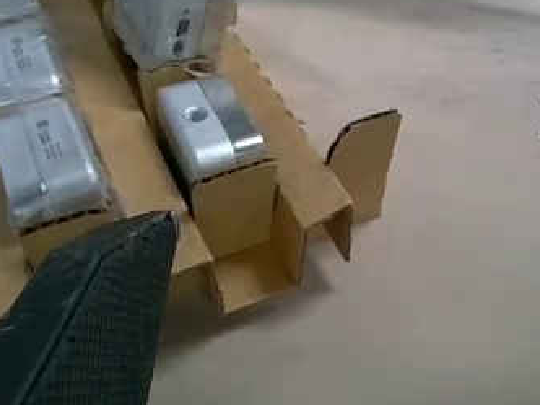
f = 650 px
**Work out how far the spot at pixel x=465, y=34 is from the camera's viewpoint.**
12.0 inches.

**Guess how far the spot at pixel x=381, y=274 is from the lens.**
8.2 inches.

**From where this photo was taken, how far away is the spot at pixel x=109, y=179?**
7.3 inches.

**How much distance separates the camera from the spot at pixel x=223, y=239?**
7.7 inches.

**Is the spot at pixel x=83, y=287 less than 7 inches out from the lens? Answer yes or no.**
Yes.

